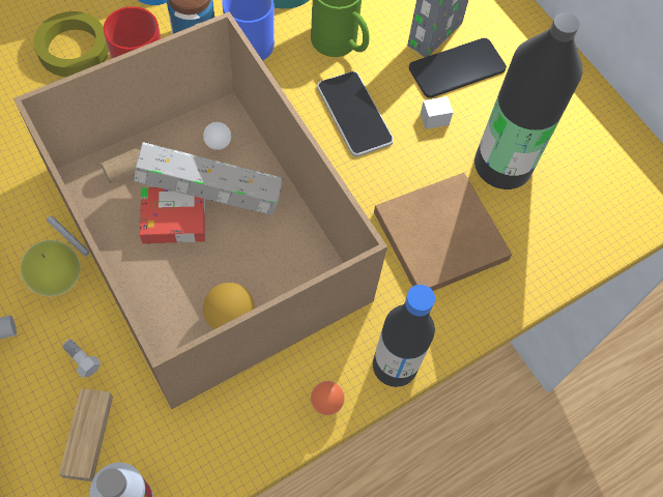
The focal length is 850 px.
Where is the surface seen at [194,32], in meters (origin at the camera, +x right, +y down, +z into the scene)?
(-0.181, -0.285, 1.122)

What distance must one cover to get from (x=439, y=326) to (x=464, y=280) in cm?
7.9

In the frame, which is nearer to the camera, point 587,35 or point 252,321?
point 252,321

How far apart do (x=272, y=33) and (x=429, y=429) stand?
1.104 m

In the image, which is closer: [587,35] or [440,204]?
[440,204]

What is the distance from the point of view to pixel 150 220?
1.149 meters

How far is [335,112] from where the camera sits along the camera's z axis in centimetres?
126.9

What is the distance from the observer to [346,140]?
4.095 feet

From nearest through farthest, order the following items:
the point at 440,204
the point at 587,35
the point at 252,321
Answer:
the point at 252,321, the point at 440,204, the point at 587,35

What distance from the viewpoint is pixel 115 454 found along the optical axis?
1.042m

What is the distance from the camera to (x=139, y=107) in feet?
3.907

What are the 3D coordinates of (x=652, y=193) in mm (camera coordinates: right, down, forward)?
(474, -82, 1246)

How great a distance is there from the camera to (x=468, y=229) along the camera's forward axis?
117.8 centimetres

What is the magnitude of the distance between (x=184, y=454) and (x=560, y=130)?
725mm

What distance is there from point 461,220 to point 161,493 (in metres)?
0.537

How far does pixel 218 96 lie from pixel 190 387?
460 mm

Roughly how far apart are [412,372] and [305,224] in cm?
27.1

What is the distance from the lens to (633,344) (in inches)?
84.43

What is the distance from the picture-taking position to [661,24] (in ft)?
3.852

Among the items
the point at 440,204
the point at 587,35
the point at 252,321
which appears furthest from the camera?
the point at 587,35

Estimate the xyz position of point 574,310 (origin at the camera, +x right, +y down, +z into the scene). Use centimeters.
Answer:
(50.8, 12.9, 176.6)

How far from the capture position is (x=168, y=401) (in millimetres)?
1035
